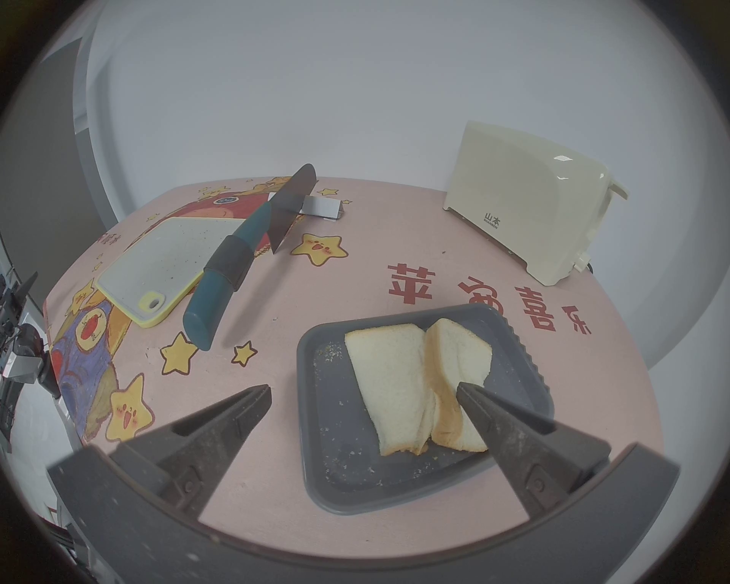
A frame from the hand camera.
- Depth to the dark grey tray at pixel (x=327, y=448), please. (Unit: cm)
- ~9.0 cm.
- whether the point at (x=205, y=384) is farther from the viewer than the point at (x=359, y=148)
- No.
- Which is the far one, the point at (x=370, y=208) or the point at (x=295, y=468)?
- The point at (x=370, y=208).
